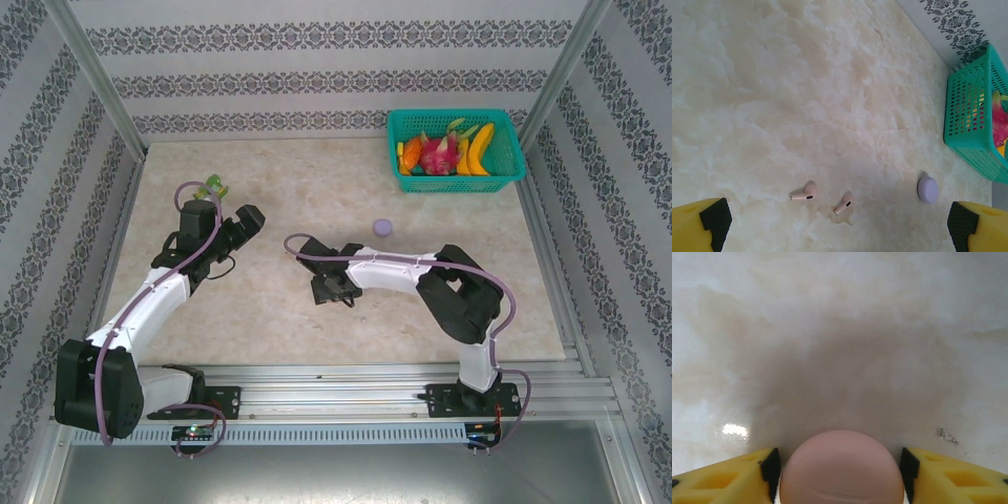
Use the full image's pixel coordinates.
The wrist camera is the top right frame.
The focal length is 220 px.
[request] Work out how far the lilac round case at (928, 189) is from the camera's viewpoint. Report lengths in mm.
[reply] Roughly 400 millimeters.
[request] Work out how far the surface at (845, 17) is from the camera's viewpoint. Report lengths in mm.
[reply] Roughly 350 millimeters.
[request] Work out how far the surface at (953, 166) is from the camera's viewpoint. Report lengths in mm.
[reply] Roughly 529 millimeters.
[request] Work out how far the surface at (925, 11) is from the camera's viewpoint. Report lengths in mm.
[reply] Roughly 470 millimeters.
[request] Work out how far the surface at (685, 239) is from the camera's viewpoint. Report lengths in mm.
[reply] Roughly 67 millimeters.
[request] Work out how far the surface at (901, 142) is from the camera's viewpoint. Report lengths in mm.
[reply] Roughly 400 millimeters.
